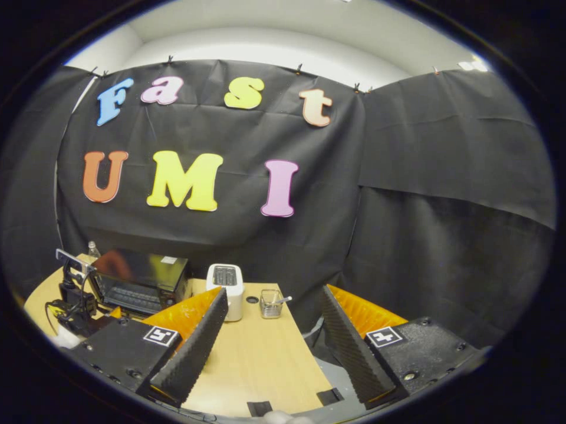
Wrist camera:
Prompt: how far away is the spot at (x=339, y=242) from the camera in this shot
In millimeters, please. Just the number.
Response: 1050

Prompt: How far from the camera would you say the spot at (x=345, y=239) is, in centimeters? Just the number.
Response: 105.7

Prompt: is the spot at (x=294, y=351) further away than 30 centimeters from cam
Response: Yep

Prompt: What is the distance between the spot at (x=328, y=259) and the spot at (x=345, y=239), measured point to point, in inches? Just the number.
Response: 6.4

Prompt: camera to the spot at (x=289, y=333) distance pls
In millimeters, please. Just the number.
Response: 531

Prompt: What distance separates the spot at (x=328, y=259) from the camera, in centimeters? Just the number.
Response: 105.5

